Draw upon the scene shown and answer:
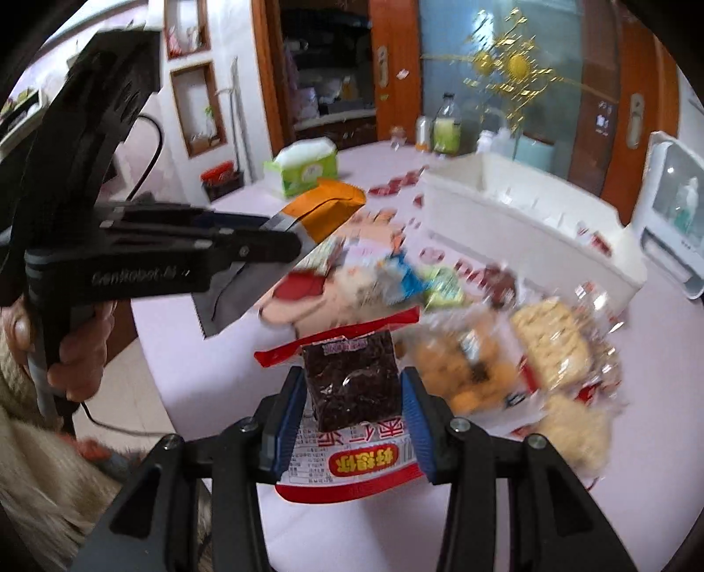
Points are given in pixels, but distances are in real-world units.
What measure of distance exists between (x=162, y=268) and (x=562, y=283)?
1.124ft

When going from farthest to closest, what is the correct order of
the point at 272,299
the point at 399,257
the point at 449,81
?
1. the point at 449,81
2. the point at 272,299
3. the point at 399,257

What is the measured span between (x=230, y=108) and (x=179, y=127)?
328mm

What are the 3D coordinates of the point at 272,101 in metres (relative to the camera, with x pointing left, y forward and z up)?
(0.402, 1.018, 1.005)

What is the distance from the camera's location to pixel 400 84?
65.1 centimetres

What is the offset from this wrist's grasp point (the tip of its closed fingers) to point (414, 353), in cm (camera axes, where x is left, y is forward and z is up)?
(-4.4, 6.2, 0.0)

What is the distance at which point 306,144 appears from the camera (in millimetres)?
462

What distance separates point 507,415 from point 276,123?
4.797 feet

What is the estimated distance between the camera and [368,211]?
41.9 cm

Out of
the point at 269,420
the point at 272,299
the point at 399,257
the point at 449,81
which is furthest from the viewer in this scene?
the point at 449,81

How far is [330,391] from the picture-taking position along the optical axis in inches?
4.53

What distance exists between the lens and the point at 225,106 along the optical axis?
3.759 ft

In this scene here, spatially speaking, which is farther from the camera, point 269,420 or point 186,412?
point 186,412

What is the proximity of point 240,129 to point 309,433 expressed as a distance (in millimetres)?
1721

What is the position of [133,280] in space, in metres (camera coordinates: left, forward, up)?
(0.076, 0.071, 0.008)

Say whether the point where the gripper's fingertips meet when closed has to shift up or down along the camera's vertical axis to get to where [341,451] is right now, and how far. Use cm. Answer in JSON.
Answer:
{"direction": "down", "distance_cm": 2.8}

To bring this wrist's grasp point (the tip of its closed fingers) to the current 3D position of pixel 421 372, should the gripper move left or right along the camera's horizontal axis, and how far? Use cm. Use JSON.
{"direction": "right", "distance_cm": 4.7}

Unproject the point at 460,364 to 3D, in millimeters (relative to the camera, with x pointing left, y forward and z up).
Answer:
(-74, 170, -42)

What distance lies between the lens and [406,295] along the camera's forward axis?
0.24 meters

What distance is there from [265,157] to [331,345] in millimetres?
1629

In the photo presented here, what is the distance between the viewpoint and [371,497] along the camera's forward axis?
14.8 cm

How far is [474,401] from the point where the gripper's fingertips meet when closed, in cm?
8.5

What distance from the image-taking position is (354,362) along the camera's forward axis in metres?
0.12

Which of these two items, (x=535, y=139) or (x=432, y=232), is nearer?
(x=432, y=232)

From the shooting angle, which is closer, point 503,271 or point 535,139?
point 503,271

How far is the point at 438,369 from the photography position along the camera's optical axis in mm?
175

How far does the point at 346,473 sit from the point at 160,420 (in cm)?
132.8
